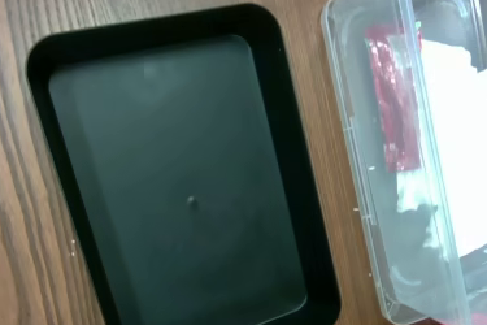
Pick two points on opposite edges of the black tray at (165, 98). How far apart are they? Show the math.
Actual size ≈ 19.5 cm
Opposite edges: (75, 227), (307, 153)
Apparent size = √((307 − 75)² + (227 − 153)²) = 244 px
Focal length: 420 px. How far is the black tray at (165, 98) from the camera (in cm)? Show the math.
Distance from the camera = focal length × actual size / apparent size = 420 × 19.5 / 244 = 33.6 cm
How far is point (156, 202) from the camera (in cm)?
34.3
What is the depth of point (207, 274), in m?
0.360
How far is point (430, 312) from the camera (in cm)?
36.7
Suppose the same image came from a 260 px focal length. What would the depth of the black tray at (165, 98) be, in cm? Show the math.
Distance from the camera = focal length × actual size / apparent size = 260 × 19.5 / 244 = 20.8 cm
